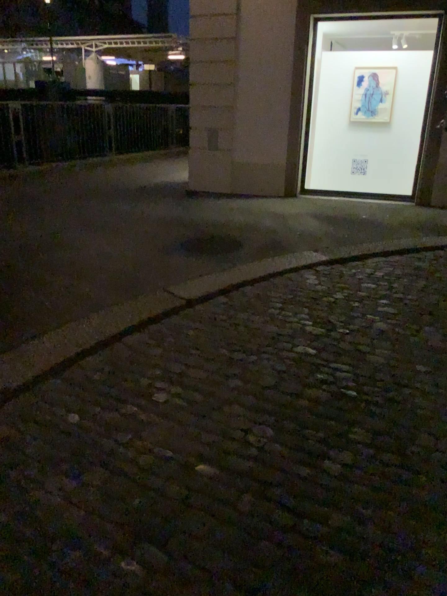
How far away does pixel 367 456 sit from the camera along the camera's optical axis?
6.37 ft

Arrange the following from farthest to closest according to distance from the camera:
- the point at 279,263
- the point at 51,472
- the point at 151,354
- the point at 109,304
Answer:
the point at 279,263 → the point at 109,304 → the point at 151,354 → the point at 51,472

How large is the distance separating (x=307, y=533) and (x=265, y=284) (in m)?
2.35

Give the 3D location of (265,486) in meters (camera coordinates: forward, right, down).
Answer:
(1.80, 0.16, 0.71)

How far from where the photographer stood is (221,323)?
315 cm

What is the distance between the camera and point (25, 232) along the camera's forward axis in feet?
15.5

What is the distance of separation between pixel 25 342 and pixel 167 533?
1628 millimetres

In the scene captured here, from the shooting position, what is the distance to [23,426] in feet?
7.21

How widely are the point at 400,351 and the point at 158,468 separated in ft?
5.00

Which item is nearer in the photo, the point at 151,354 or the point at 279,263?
the point at 151,354

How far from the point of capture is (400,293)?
139 inches

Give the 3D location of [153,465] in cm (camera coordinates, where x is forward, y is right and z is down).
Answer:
(193, -27, 68)

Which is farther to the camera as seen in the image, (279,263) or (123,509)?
(279,263)

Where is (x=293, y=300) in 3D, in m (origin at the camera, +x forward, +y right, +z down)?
(3.48, 0.50, 0.06)

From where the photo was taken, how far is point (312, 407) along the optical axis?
2.28 m

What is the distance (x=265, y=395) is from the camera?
2377mm

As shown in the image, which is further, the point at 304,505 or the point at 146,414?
the point at 146,414

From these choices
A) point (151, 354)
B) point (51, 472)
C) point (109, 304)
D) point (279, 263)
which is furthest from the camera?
point (279, 263)

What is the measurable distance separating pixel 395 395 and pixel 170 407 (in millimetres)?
1070

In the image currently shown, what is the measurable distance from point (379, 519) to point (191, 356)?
1383 mm

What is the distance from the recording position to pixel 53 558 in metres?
1.53

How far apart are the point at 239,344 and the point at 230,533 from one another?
137 centimetres

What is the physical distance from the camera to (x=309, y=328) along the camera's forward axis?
3057 millimetres
